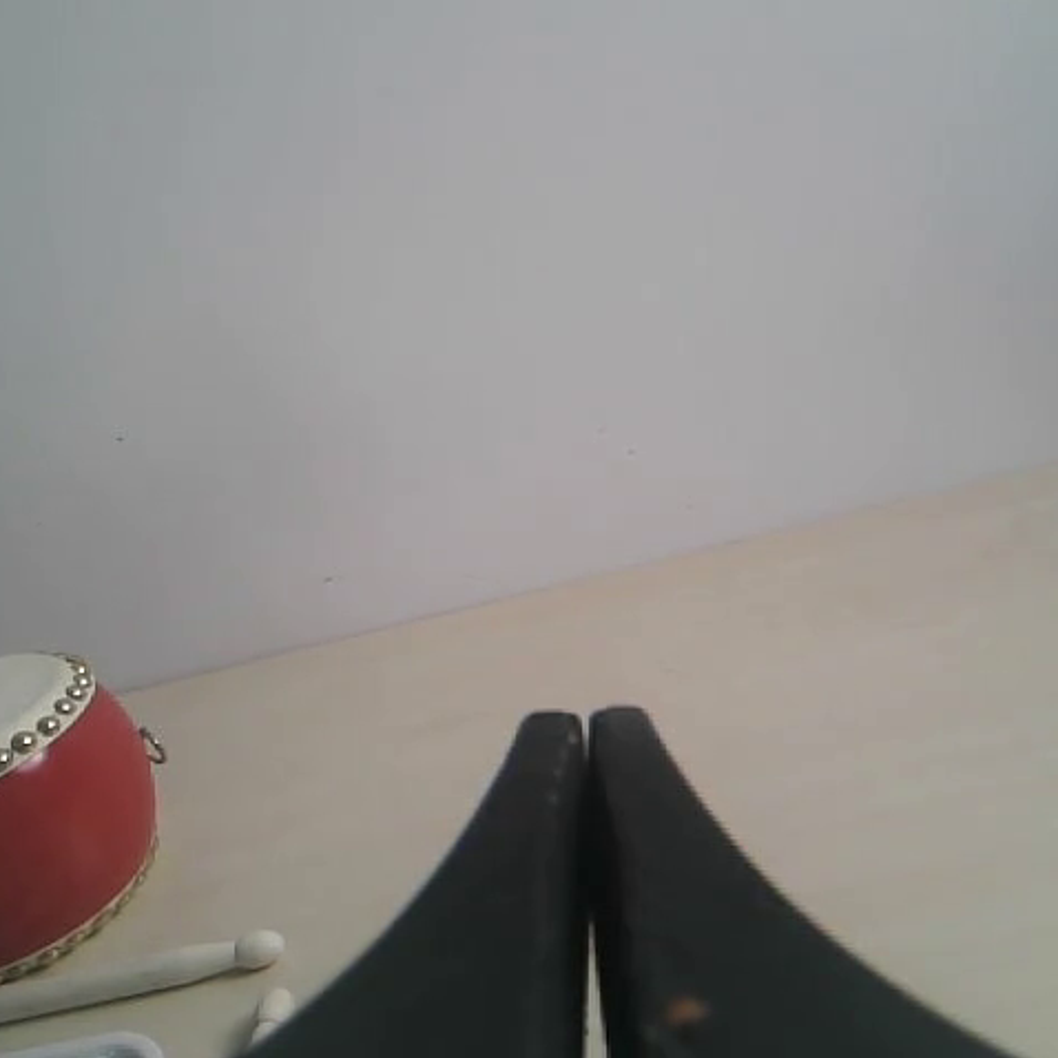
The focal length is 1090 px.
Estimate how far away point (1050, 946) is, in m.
0.369
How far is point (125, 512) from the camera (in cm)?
65.2
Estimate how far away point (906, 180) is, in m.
0.628
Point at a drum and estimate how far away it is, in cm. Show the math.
Position in the image: (3, 851)
Endpoints: (14, 656), (14, 974)
Apparent span = 974 − 656 = 318 px
True span ≈ 13.8 cm
Depth = focal length × true span ÷ apparent span = 1090 × 13.8 ÷ 318 = 47.3 cm
